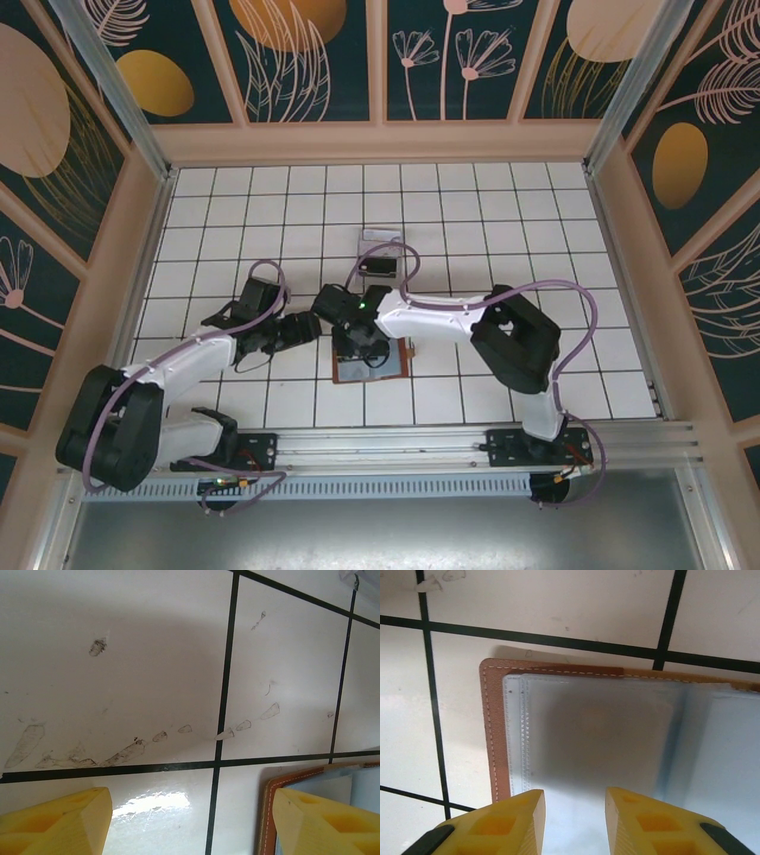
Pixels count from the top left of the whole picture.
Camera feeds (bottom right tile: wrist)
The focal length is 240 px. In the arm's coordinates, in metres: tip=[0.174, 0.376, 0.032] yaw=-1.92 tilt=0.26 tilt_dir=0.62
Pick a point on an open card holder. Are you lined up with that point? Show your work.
Open card holder: pixel (617, 724)
Spot straight below the gripper: (583, 775)
Gap right in the image ≈ 0.015 m
Gap up in the image ≈ 0.027 m
Image right, in the arm's axes = (cos(yaw), sin(yaw)) = (cos(-1.92), sin(-1.92)) = (-0.342, -0.940)
Image up, in the arm's axes = (-sin(yaw), cos(yaw)) = (0.940, -0.342)
Move = gap right * image right + gap up * image up = 0.015 * (-0.342, -0.940) + 0.027 * (0.940, -0.342) = (0.020, -0.023) m
New position = tip + move = (0.174, 0.376) + (0.020, -0.023) = (0.194, 0.353) m
Distance to move = sqrt(0.020^2 + (-0.023)^2) = 0.030 m
Lined up (within 0.02 m)? 0.030 >= 0.02, so no
